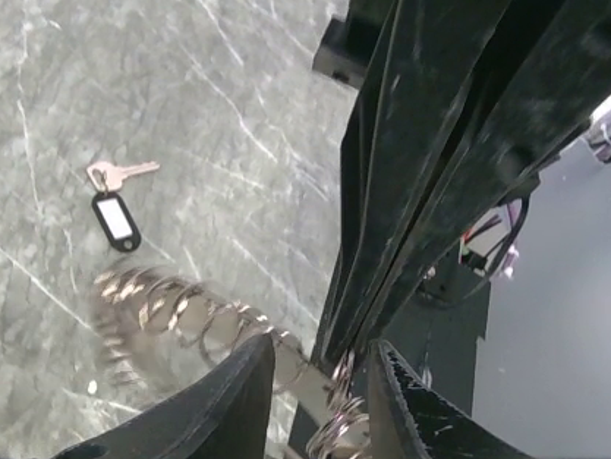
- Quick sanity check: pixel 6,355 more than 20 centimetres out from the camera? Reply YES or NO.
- YES
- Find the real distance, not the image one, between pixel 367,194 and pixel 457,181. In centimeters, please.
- 2.3 centimetres
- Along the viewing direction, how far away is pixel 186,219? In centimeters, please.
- 44.2 centimetres
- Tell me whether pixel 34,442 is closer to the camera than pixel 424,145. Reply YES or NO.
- NO
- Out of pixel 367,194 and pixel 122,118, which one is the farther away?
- pixel 122,118
